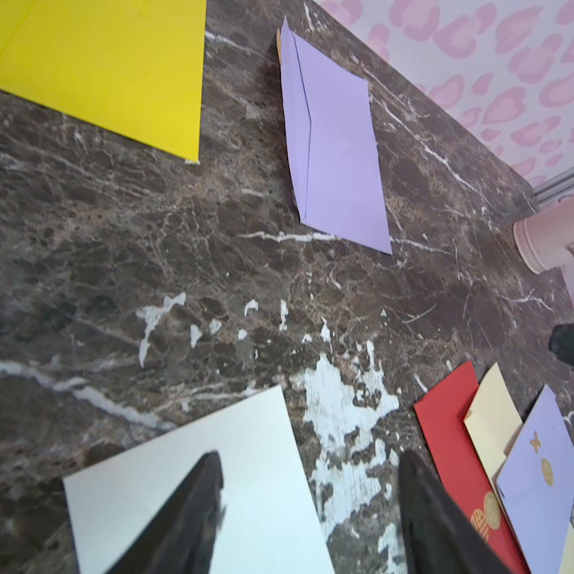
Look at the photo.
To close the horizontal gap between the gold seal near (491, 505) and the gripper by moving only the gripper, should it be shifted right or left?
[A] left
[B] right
B
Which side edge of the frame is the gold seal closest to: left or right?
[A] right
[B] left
A
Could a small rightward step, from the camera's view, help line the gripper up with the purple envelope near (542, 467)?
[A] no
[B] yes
B
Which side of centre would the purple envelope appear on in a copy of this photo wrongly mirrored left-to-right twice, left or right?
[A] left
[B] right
B
